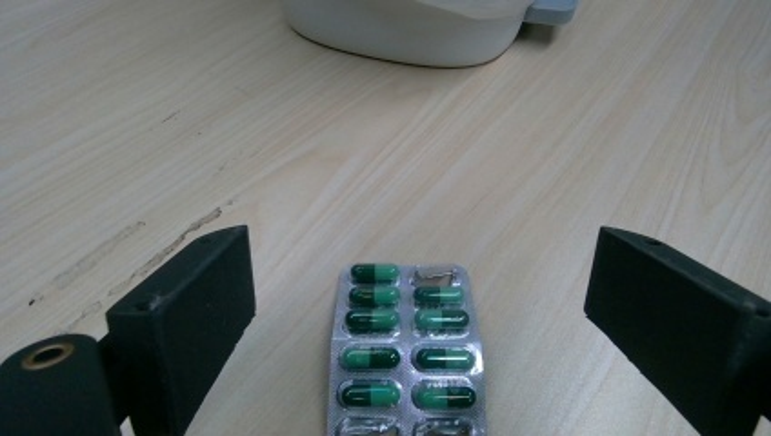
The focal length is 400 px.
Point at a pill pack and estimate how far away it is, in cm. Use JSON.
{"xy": [406, 349], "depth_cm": 15.6}
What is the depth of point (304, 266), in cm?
18.7
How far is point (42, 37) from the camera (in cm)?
28.9
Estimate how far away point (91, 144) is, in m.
0.228
